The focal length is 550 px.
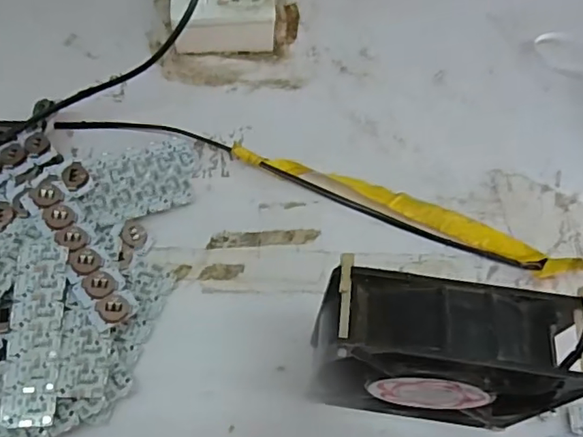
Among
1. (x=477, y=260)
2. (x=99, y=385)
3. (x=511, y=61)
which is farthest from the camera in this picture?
(x=511, y=61)

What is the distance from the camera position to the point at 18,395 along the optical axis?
29.5cm

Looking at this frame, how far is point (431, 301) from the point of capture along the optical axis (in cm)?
24.8

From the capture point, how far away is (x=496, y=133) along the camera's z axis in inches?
17.87

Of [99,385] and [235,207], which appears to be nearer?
[99,385]

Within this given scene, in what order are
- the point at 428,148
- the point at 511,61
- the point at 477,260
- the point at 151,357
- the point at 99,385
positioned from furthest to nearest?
the point at 511,61 > the point at 428,148 > the point at 477,260 > the point at 151,357 > the point at 99,385

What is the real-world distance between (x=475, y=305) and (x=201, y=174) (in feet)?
0.775

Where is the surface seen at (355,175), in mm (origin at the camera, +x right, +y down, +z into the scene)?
(47, -32, 422)

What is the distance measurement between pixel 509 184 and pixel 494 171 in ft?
0.046

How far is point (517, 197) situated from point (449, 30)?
18.0 cm

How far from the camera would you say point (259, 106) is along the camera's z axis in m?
0.458

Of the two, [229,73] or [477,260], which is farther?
[229,73]

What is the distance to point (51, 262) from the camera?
0.331m

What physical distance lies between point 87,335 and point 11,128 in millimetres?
178

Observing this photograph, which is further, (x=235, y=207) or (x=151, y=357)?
(x=235, y=207)

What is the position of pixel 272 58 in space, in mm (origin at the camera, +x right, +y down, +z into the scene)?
(-19, -140, 484)

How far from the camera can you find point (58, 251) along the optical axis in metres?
0.335

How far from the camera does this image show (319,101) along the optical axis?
463 mm

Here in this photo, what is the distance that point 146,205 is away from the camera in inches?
15.32

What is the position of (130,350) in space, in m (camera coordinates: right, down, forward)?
(-0.104, 0.085, 0.341)

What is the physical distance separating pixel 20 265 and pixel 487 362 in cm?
26.9

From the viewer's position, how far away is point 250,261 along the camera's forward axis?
0.384 meters

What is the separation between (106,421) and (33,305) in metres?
0.083
